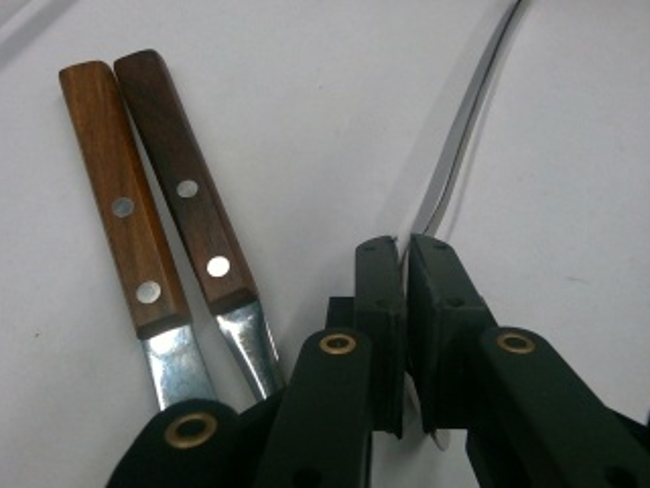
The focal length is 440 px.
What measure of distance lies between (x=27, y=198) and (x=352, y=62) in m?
0.117

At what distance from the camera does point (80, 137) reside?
13.9cm

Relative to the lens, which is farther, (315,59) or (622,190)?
(315,59)

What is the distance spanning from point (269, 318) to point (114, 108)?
8.3 cm

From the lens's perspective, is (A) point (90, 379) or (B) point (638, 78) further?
(B) point (638, 78)

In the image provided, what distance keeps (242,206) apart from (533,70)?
0.392ft

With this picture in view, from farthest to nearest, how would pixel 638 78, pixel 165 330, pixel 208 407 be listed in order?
pixel 638 78
pixel 165 330
pixel 208 407

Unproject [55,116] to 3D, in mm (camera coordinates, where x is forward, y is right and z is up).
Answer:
(156, -91, 43)

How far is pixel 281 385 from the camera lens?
11.4 cm

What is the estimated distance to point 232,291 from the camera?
0.116m

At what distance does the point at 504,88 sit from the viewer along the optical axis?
0.157 metres

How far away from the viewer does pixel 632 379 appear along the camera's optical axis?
0.112 m

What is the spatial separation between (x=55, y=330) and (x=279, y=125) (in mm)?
90

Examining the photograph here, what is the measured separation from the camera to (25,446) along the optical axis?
11.2cm

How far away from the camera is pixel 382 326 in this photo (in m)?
0.078

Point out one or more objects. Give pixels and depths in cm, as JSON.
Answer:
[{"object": "spoon", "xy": [462, 143], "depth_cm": 14.7}]

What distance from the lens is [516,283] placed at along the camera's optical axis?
0.125m

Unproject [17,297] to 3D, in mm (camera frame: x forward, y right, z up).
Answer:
(128, -85, -15)
